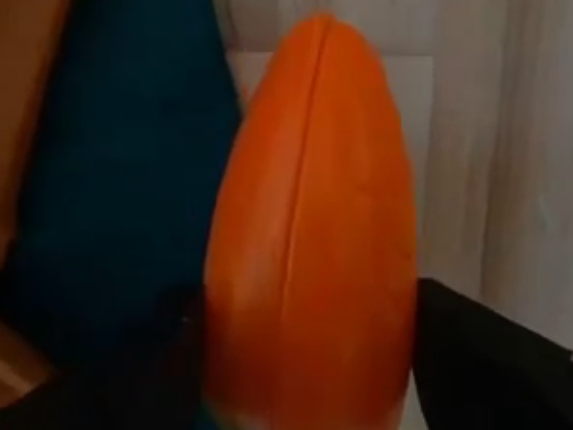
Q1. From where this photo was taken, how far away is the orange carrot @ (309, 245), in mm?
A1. 88 millimeters, roughly.

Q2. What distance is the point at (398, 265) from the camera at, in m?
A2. It's 0.09 meters away.

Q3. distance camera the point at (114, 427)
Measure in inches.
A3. 2 inches, roughly.

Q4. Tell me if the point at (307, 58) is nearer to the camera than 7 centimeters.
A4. No.

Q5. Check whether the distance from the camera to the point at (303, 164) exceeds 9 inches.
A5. No.

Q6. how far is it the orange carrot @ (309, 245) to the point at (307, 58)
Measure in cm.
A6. Roughly 3 centimeters.

